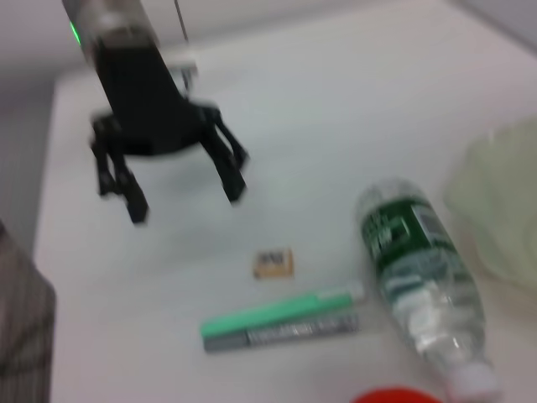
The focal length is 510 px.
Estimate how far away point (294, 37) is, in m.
0.824
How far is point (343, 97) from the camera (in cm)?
65.8
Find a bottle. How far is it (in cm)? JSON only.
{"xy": [428, 287], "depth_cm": 33.7}
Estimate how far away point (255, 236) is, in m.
0.476
